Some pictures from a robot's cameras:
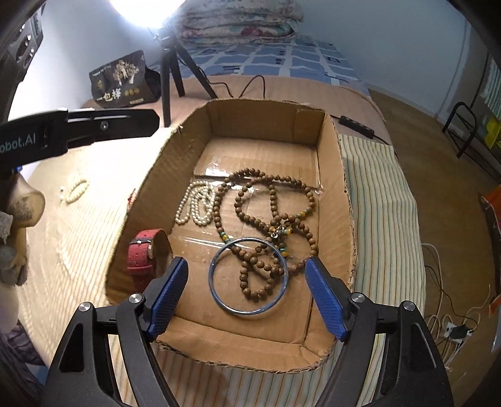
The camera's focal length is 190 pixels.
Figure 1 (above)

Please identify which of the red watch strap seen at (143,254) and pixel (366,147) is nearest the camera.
red watch strap seen at (143,254)
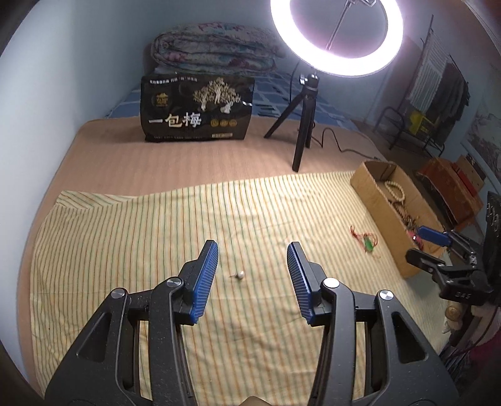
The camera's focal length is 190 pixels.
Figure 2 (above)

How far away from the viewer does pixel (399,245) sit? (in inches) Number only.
10.4
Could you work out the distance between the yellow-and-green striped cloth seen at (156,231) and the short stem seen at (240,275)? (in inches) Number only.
5.0
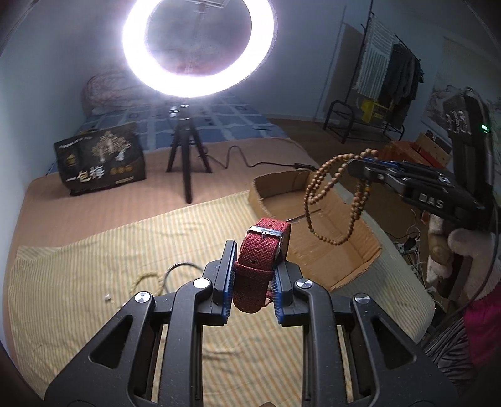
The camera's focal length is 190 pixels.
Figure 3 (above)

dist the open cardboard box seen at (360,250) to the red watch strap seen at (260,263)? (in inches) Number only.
13.6
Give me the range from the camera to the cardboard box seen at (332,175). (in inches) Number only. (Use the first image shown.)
6.9
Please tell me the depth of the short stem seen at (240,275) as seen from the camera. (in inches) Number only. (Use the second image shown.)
8.8
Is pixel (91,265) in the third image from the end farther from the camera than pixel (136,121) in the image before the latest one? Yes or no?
no
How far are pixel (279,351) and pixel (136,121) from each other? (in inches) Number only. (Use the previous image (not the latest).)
21.9
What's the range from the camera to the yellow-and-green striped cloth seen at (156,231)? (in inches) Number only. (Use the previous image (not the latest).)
9.5
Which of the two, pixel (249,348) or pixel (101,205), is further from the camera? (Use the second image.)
pixel (101,205)
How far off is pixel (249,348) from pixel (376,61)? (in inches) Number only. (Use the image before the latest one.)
19.7
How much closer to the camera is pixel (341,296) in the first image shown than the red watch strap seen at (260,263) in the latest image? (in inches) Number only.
0.9
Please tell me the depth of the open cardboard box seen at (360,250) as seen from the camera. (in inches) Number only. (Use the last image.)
13.6
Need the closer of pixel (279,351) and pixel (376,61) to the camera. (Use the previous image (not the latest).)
pixel (279,351)
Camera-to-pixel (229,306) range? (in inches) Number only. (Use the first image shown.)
6.0
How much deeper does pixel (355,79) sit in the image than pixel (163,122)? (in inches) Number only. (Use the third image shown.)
27.6
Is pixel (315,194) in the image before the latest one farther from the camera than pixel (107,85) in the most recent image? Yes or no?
no
